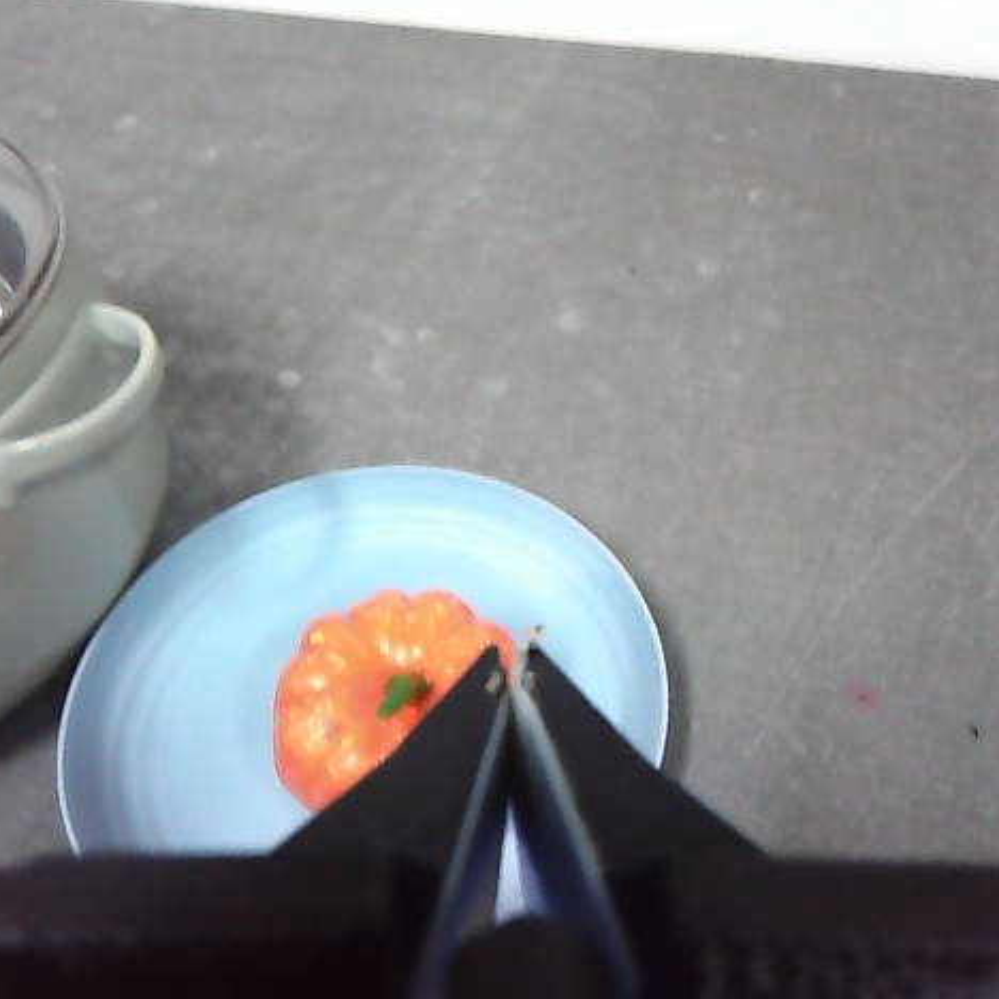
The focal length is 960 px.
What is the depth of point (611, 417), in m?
0.442
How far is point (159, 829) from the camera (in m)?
0.310
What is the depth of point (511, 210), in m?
0.563
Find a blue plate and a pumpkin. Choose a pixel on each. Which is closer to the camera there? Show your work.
Blue plate: pixel (165, 733), depth ≈ 33.4 cm
Pumpkin: pixel (370, 669), depth ≈ 28.7 cm
Depths: 28.7 < 33.4
Answer: pumpkin
